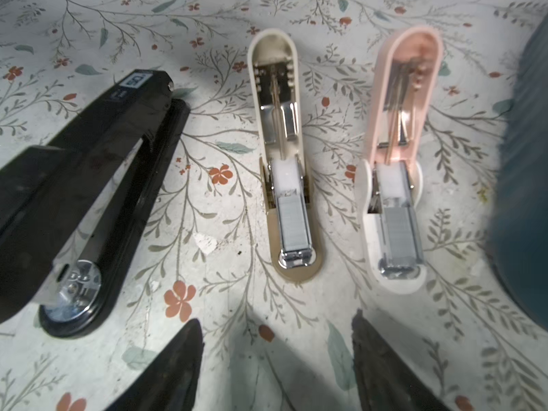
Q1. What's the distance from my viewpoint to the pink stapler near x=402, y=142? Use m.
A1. The camera is 0.116 metres from the pink stapler near x=402, y=142.

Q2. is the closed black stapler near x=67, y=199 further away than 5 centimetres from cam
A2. yes

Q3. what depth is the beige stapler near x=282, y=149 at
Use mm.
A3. It's about 125 millimetres away.

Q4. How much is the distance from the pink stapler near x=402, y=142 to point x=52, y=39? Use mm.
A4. About 352 millimetres apart.

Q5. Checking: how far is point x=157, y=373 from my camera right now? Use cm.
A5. Its depth is about 6.8 centimetres.

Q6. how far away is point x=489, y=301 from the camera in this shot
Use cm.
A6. Depth: 11.0 centimetres.

